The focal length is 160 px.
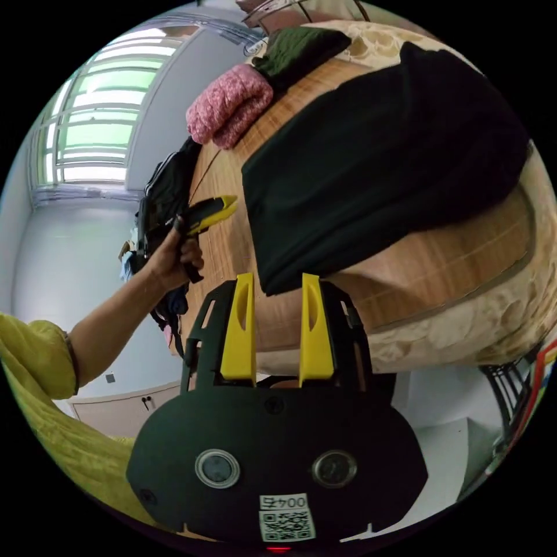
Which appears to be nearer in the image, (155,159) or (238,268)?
(238,268)

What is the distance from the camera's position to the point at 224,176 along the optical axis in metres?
0.457

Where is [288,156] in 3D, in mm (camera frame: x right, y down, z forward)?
(20, -242, 255)

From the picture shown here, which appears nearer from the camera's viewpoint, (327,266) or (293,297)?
(327,266)

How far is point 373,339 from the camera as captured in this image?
18.7 cm

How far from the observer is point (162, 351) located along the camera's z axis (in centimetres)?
168.1

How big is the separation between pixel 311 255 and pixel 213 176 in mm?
565

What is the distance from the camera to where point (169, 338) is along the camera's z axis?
121.2cm

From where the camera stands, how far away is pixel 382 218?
0.506ft

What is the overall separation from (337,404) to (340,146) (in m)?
0.293

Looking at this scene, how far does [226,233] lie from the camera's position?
0.434 metres

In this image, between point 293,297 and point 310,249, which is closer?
point 310,249

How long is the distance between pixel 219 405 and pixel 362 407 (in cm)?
5.0

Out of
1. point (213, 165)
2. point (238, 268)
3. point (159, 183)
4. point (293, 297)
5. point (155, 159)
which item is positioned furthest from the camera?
point (155, 159)

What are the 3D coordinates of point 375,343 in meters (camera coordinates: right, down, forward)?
(0.131, 0.080, 0.186)

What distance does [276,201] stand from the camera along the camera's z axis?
0.941 feet

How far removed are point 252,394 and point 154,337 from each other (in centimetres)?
235.4

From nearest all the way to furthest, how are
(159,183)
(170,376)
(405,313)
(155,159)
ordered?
1. (405,313)
2. (159,183)
3. (155,159)
4. (170,376)

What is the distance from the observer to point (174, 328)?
3.233 ft

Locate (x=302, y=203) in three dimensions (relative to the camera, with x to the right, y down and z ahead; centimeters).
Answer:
(4.0, -12.7, 24.0)

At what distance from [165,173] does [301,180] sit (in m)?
0.885

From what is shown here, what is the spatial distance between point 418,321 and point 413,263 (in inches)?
2.79

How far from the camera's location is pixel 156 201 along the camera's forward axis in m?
0.696
